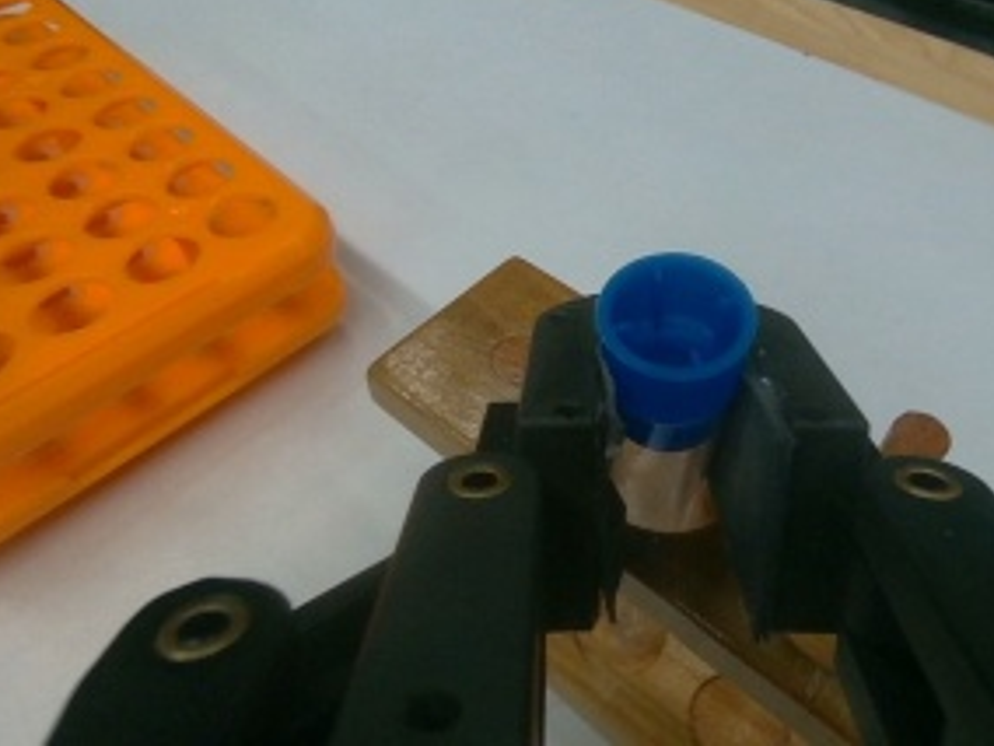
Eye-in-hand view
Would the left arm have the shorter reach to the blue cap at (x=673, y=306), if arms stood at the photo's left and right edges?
no

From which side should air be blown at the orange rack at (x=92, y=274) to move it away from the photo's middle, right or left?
right

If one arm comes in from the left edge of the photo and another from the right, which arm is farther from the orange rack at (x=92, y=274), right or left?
right

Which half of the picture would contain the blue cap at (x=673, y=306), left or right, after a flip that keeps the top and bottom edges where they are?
left

